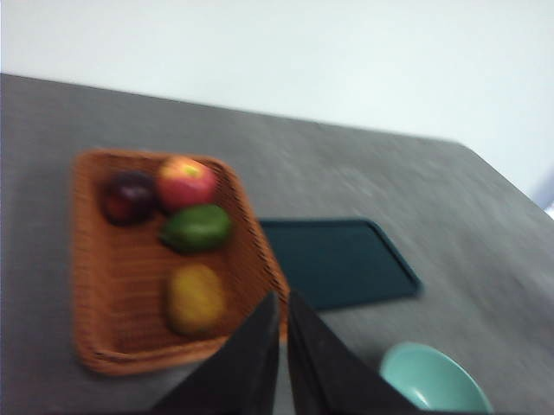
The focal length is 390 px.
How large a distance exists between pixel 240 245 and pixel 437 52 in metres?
0.741

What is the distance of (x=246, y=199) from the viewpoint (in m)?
0.504

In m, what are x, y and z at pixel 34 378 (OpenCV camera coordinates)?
(-0.203, 0.139, 0.321)

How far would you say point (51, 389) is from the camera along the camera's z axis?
1.048 ft

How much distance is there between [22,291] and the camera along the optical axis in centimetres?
37.4

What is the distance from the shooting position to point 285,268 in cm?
51.7

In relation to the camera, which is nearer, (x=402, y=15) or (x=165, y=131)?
(x=165, y=131)

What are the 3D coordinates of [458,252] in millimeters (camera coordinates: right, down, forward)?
(312, 80, 704)

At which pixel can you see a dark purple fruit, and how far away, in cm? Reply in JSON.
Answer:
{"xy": [128, 197], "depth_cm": 43.8}

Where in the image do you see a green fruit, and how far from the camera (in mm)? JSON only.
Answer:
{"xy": [197, 226], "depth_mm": 441}

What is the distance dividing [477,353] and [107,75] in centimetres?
73.8

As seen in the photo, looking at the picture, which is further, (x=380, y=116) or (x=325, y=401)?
(x=380, y=116)

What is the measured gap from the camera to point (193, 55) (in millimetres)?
736

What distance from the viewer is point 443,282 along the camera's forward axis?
0.622m

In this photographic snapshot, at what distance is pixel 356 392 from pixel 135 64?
0.754m

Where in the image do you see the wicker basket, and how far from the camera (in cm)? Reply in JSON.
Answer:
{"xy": [105, 286], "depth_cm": 38.8}

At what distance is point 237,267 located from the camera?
0.457 m

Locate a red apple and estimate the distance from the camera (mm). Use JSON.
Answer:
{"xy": [186, 181], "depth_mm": 467}

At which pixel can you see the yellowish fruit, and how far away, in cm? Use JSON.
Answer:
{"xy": [196, 298], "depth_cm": 36.9}

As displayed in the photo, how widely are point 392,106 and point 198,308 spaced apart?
81.1 cm

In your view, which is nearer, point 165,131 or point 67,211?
point 67,211

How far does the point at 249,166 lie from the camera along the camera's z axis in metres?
0.689
